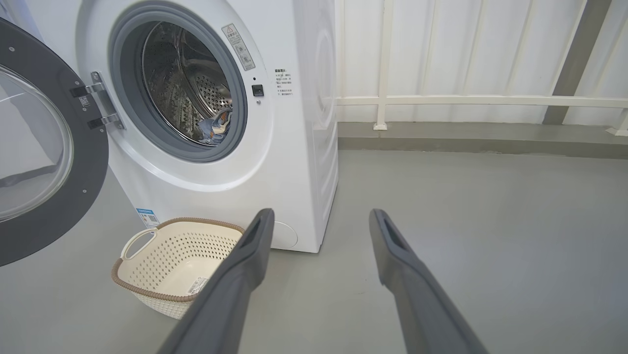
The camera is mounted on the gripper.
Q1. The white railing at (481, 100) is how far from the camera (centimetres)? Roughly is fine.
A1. 107 cm

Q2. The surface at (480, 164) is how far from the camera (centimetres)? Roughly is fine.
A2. 101 cm

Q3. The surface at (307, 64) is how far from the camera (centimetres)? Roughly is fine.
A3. 45 cm

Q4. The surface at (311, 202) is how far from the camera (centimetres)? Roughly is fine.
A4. 55 cm

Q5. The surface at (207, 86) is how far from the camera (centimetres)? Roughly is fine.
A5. 75 cm

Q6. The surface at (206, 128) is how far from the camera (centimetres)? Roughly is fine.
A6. 64 cm

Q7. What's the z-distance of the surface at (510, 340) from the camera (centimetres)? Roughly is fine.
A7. 44 cm

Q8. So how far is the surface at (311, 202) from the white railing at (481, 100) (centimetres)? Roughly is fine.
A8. 99 cm

